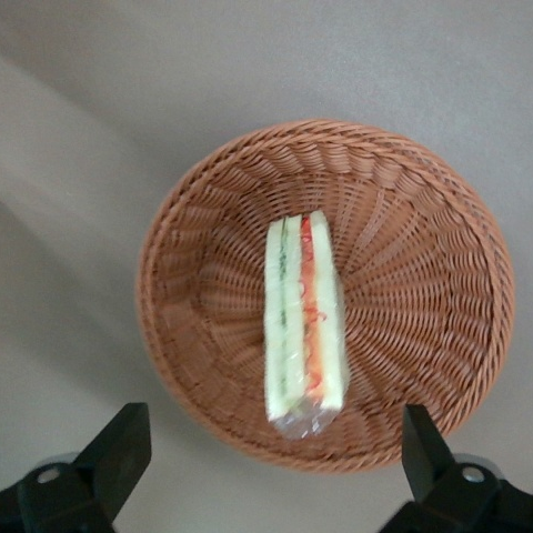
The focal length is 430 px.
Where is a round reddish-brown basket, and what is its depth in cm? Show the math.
Position in the image: (423, 263)
Edges: (163, 380), (486, 209)
Size in pixels = √((486 - 163)² + (380 - 209)²) = 365 px
Actual size ≈ 28.8 cm
Depth = focal length · actual size / size in pixels = 430 · 28.8 / 365 = 33.9 cm
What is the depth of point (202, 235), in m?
0.360
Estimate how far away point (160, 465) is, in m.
0.459
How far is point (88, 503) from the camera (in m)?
0.089
